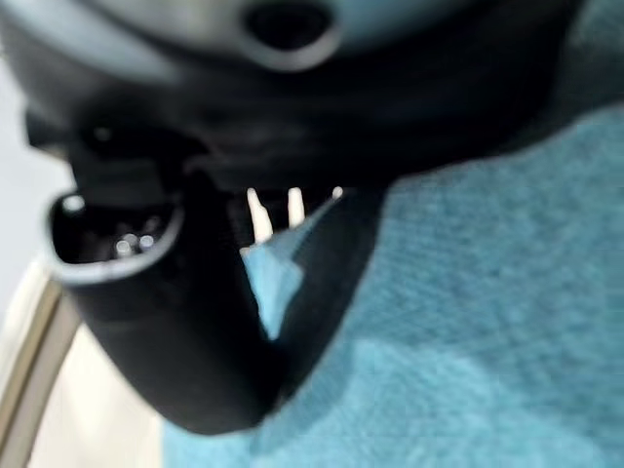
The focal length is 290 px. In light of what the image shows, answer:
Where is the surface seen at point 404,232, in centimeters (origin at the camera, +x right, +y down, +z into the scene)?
(2.2, -0.3, 7.1)

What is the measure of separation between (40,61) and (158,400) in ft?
0.266

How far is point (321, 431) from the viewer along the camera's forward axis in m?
0.074

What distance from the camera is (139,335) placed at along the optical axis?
69mm

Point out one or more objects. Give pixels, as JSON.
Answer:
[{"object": "blue cushion", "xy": [468, 322]}]

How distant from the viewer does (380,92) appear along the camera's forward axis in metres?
0.048

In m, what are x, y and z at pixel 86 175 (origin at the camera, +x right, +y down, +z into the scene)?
(-0.044, -0.014, 0.058)

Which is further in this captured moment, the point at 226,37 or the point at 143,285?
the point at 143,285

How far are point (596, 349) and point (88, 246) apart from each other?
0.096 meters

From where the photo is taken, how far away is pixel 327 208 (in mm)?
92

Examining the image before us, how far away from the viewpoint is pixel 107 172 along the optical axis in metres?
0.058

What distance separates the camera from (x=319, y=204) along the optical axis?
11.9 cm

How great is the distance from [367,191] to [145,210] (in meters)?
0.055

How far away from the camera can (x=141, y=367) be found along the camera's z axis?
0.075 meters

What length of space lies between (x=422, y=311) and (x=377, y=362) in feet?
0.051

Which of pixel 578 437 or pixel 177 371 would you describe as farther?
pixel 177 371

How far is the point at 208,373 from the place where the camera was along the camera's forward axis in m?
0.080
